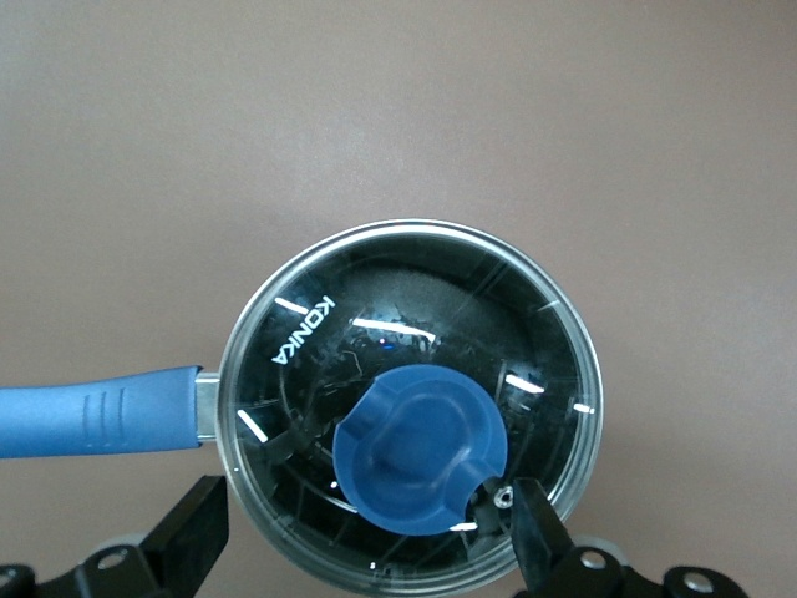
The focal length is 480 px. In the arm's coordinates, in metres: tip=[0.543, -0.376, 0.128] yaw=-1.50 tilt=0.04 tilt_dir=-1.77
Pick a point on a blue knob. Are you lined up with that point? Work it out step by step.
Blue knob: at (421, 445)
Spot straight below the gripper: (372, 482)
Offset right in the image ≈ 0.018 m
Offset up in the image ≈ 0.010 m
Image right, in the arm's axes = (cos(yaw), sin(yaw)) = (cos(-1.50), sin(-1.50)) = (0.071, -0.997)
Image up, in the arm's axes = (-sin(yaw), cos(yaw)) = (0.997, 0.071)
Move = offset right · image right + offset up · image up = 0.018 · (0.071, -0.997) + 0.010 · (0.997, 0.071) = (0.011, -0.017) m
Goal = tip + move = (0.543, -0.376) + (0.011, -0.017) = (0.554, -0.393) m
Length of the move = √(0.011² + (-0.017)²) = 0.02025 m
Lined up (within 0.02 m)? 0.02025 ≥ 0.02, so no
